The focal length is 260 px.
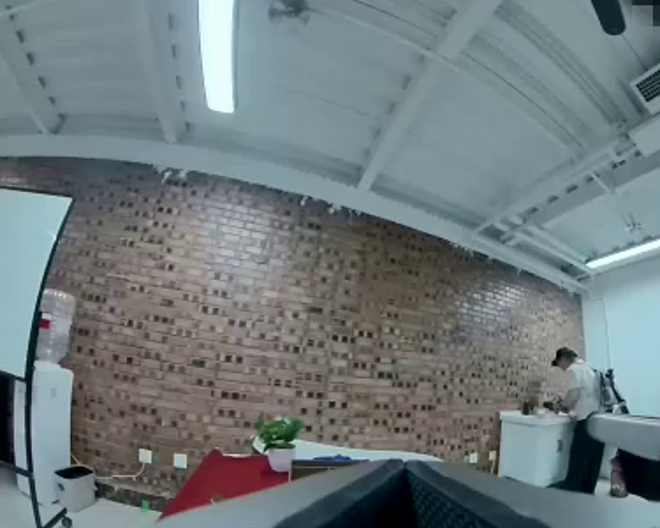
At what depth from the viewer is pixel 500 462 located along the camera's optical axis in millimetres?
1909

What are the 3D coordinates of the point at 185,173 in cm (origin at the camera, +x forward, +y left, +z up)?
(238.2, 128.4, 82.4)

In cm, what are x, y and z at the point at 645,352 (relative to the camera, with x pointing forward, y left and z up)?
(190.1, -418.1, -96.5)

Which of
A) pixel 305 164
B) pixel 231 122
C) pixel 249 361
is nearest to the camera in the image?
pixel 249 361

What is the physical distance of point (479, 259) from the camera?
279.0 centimetres

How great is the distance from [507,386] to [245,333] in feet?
8.855

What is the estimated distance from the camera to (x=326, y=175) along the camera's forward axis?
2.786 m

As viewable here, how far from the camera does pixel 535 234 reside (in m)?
2.669

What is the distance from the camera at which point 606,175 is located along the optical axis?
1.738 metres

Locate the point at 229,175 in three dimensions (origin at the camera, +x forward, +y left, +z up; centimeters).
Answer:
(245.2, 89.8, 79.8)

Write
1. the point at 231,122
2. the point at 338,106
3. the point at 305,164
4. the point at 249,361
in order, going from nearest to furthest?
the point at 249,361
the point at 338,106
the point at 231,122
the point at 305,164

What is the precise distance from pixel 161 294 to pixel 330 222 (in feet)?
4.907

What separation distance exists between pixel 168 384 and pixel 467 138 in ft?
10.069

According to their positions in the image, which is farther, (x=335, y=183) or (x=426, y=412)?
(x=335, y=183)

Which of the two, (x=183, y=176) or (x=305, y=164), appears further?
(x=305, y=164)

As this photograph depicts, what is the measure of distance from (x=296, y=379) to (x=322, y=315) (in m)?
0.544

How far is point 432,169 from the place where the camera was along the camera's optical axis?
2.582 metres

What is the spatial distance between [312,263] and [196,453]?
1722 mm

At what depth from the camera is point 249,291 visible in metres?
2.127

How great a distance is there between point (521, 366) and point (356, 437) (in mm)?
2127

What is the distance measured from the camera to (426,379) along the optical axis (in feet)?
7.013

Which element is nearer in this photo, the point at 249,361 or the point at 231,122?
the point at 249,361

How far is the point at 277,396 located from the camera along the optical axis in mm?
1871
